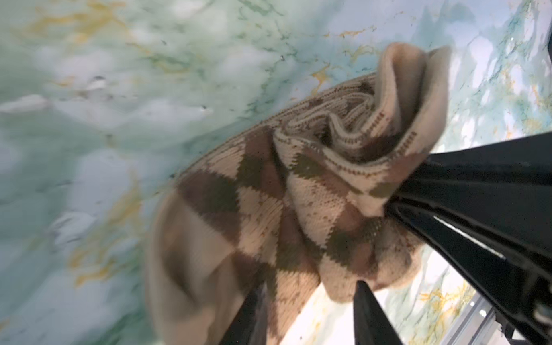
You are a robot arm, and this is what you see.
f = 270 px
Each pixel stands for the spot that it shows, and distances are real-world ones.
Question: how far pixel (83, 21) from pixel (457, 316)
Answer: 31.0 cm

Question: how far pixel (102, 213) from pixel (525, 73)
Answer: 36.4 cm

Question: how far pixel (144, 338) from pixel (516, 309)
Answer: 13.2 cm

